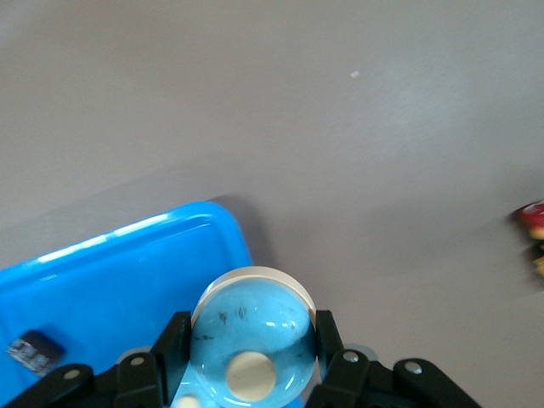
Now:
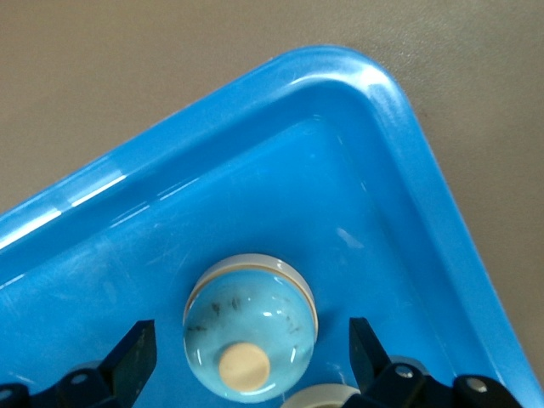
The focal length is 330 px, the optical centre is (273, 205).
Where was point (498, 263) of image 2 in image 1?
hidden
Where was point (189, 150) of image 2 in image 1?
[144, 231]
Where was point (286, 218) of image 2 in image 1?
[190, 265]
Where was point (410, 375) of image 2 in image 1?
on the gripper
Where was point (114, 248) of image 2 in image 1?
[110, 263]
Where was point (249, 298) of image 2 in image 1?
moved
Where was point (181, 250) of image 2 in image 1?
[140, 270]
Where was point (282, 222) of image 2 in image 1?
[188, 266]
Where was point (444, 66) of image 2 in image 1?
[271, 207]
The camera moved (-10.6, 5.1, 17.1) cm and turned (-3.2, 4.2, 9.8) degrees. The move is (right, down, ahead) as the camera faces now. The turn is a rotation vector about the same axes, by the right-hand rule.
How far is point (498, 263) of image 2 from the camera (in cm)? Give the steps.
In image 1: hidden, so can't triangulate
Depth ~ 16.6 cm
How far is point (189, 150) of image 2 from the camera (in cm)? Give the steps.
In image 1: (144, 231)
Lens distortion: small
Without the rotation = (144, 231) rotated by (3.2, -4.2, -9.8) degrees = (121, 237)
Disparity in y = 237 - 150 = 87 px
Pixels from centre = 237 - 205 = 32 px
Depth = (focal length * move down - pixels from centre * move ahead) / disparity = (330 * 5.1 - 32 * 17.1) / 87 = (1683 - 547.2) / 87 = 1135.8 / 87 = 13.1 cm
